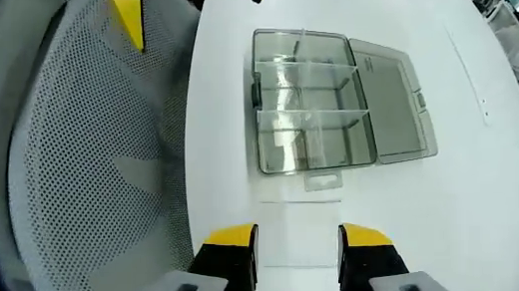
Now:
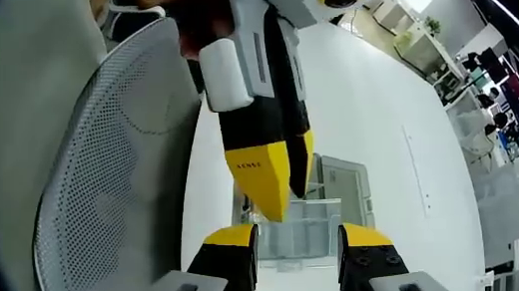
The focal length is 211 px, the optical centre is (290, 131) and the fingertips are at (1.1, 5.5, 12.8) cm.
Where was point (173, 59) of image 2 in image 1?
out of view
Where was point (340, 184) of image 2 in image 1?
[381, 75]
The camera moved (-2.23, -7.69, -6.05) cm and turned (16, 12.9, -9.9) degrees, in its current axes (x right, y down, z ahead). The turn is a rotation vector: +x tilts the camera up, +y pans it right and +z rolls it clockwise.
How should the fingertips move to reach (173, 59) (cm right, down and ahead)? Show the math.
In image 1: out of view, so can't triangulate
Depth by eye ≈ 24.1 cm
Right of the camera ≈ -15.8 cm
Down from the camera ≈ -9.8 cm
From the fingertips = (right, down, depth) - fingertips = (-15.8, -9.8, 24.1) - (1.1, 5.5, 12.8) = (-16.9, -15.3, 11.3) cm
Between the fingers? no
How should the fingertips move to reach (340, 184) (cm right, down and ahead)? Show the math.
In image 1: (381, 75)
Lens distortion: too large to triangulate
Depth by eye ≈ 35.9 cm
Right of the camera ≈ 9.0 cm
Down from the camera ≈ 9.5 cm
From the fingertips = (right, down, depth) - fingertips = (9.0, 9.5, 35.9) - (1.1, 5.5, 12.8) = (7.9, 4.0, 23.1) cm
Between the fingers? no
